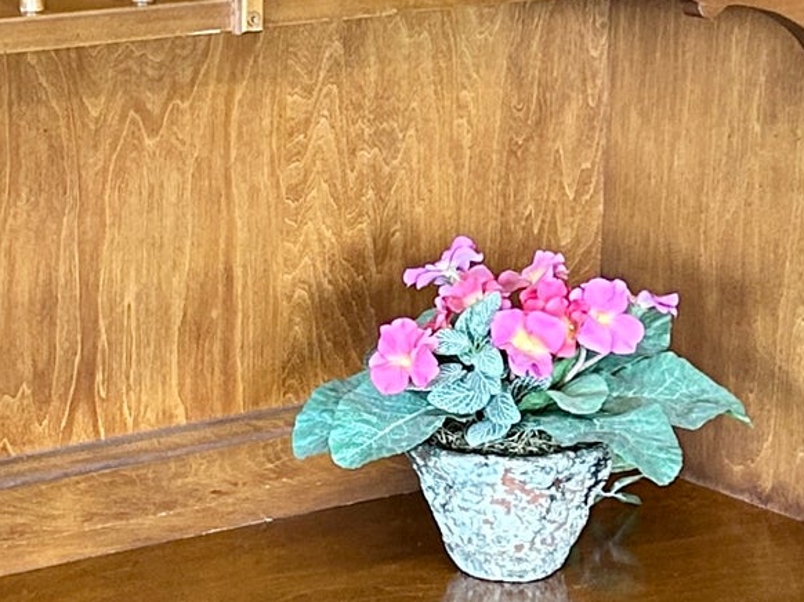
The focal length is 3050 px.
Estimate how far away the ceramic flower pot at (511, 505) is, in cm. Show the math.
Endpoints: (414, 468), (609, 468)
Real size ≈ 15.1 cm
Size in the image = 609 − 414 = 195 px
Depth = focal length × real size / size in the image = 3050 × 15.1 / 195 = 236.2 cm
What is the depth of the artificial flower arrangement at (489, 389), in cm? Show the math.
Endpoints: (674, 292), (455, 565)
Real size ≈ 27.0 cm
Size in the image = √((674 − 455)² + (565 − 292)²) = 350 px
Depth = focal length × real size / size in the image = 3050 × 27.0 / 350 = 235.3 cm
